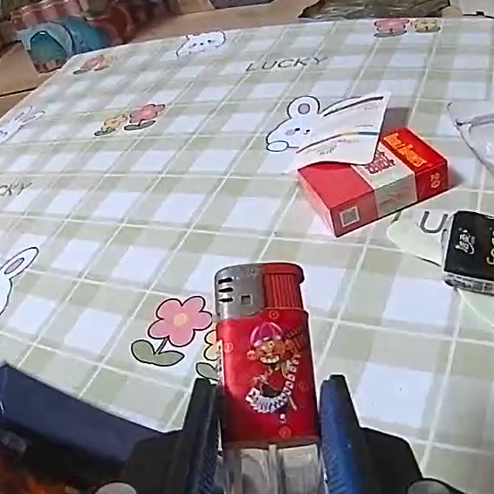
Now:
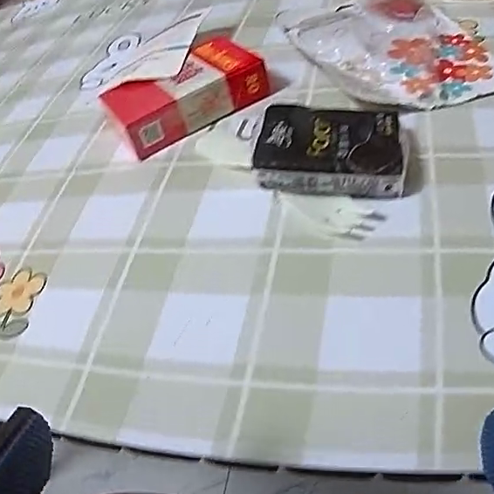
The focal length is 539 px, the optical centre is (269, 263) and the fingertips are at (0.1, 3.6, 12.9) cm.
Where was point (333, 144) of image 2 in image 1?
out of view
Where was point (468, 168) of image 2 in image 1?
out of view
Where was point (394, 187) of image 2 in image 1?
out of view
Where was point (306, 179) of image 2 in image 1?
[484, 284]
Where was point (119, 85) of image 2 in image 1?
[316, 162]
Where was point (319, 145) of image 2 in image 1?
out of view
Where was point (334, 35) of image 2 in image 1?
out of view
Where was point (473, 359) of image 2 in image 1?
out of view
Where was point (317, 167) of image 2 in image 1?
out of view
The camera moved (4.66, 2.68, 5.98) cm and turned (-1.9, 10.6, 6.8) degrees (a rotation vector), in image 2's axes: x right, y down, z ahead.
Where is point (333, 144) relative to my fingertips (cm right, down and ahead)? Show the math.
In image 1: out of view, so can't triangulate
Depth ≈ 23.3 cm
Right of the camera ≈ 2.8 cm
Down from the camera ≈ -5.3 cm
From the fingertips = (right, down, depth) - fingertips = (2.8, -5.3, 23.3) - (0.1, 3.6, 12.9) = (2.7, -8.9, 10.4) cm
Between the fingers? no
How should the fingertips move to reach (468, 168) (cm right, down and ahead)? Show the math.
In image 1: out of view, so can't triangulate
Depth ≈ 23.4 cm
Right of the camera ≈ 9.2 cm
Down from the camera ≈ -4.4 cm
From the fingertips = (right, down, depth) - fingertips = (9.2, -4.4, 23.4) - (0.1, 3.6, 12.9) = (9.1, -8.0, 10.5) cm
Between the fingers? no
